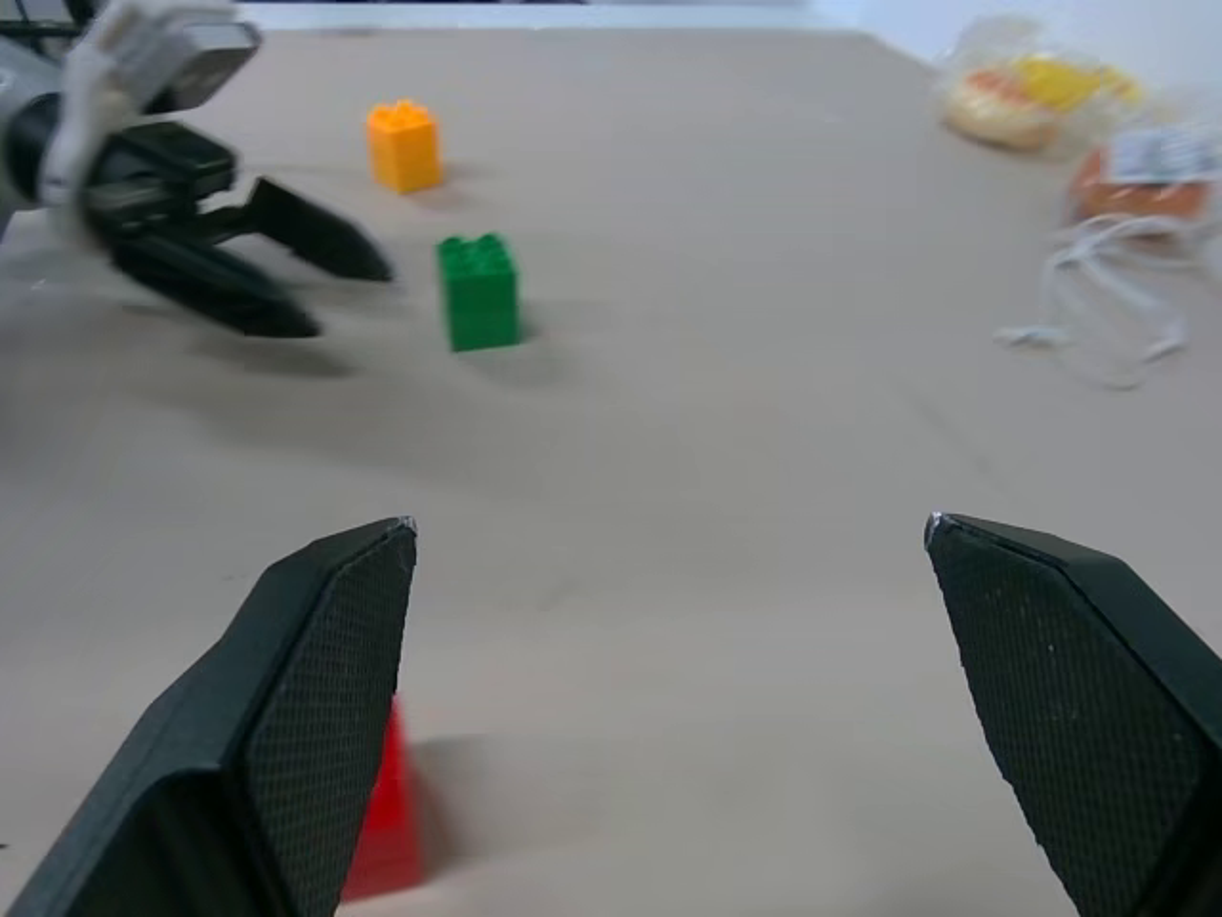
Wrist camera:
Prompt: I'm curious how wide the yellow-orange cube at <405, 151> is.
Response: Roughly 3.8 centimetres

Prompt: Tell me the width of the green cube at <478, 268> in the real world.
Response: Roughly 3.1 centimetres

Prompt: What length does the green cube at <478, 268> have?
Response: Roughly 4.5 centimetres

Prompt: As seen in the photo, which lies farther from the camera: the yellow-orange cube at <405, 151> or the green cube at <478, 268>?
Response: The yellow-orange cube

